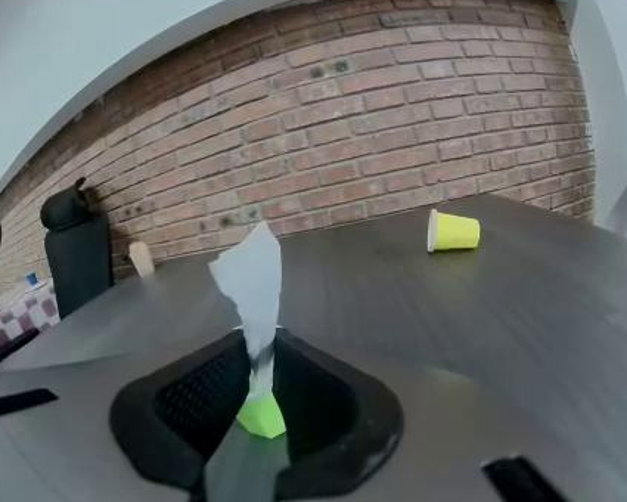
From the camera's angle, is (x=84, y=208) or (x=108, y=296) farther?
(x=84, y=208)

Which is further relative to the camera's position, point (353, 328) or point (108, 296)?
point (108, 296)

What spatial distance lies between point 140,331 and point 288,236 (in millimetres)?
426

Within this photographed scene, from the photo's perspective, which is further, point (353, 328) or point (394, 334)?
point (353, 328)

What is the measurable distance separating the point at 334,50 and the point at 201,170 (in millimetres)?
498

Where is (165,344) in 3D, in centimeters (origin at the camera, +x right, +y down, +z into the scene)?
(-19.3, 13.6, 25.4)

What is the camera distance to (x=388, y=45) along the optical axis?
1.452ft

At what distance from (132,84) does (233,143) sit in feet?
1.42

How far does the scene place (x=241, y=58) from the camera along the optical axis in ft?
1.45

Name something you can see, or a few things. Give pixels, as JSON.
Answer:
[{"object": "straw", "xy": [255, 282]}]

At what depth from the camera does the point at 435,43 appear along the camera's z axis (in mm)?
437

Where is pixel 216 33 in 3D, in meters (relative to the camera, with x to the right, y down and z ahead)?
(-0.242, -0.608, 0.402)

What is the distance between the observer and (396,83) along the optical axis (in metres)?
0.48

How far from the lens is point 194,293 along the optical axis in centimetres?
39.6

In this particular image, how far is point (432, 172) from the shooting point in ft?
1.85

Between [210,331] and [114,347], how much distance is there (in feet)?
0.55

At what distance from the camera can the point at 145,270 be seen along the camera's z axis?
1.742 feet

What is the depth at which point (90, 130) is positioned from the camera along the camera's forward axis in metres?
0.47
